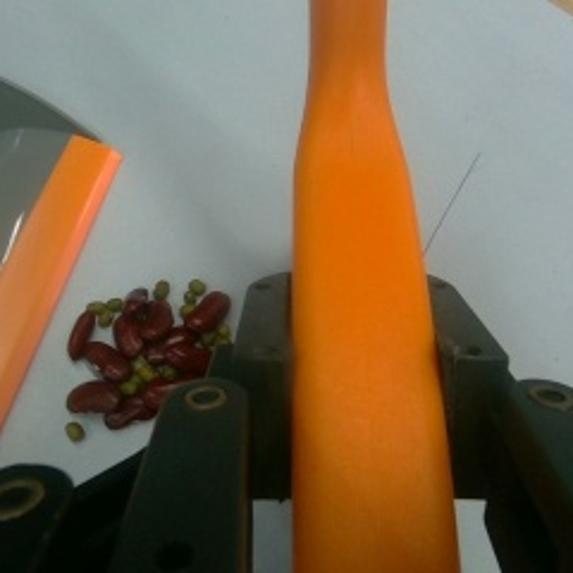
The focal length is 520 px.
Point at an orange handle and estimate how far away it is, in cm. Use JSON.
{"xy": [373, 473], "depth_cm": 7.1}
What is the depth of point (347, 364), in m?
0.080
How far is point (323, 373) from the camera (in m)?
0.079
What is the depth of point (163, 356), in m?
0.141
